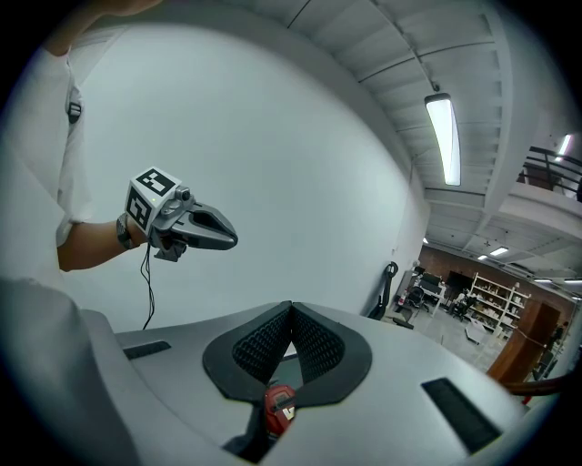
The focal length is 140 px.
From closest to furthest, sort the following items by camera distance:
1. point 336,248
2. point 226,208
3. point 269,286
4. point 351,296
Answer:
point 226,208 < point 269,286 < point 336,248 < point 351,296

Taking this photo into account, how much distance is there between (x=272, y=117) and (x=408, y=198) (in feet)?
6.119

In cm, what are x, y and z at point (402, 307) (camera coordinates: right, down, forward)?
(147.1, 99.6, 143.1)

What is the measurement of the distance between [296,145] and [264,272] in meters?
0.707

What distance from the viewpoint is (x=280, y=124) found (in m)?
0.578

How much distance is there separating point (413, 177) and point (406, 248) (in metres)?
1.054

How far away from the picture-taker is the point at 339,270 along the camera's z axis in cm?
104.0

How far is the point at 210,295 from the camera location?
0.610 m

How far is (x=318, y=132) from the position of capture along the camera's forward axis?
0.684 m

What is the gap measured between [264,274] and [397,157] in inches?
67.24

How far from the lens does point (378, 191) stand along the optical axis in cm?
107.4

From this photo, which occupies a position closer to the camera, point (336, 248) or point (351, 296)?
point (336, 248)

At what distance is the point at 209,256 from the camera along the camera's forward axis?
0.575 meters

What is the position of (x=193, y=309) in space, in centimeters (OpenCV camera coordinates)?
(-52.8, 40.4, 57.4)

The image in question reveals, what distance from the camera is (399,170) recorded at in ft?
3.972

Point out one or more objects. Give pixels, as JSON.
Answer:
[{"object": "red vacuum", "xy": [279, 400]}]

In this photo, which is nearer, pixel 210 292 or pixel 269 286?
pixel 210 292

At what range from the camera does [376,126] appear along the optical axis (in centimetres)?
90.9
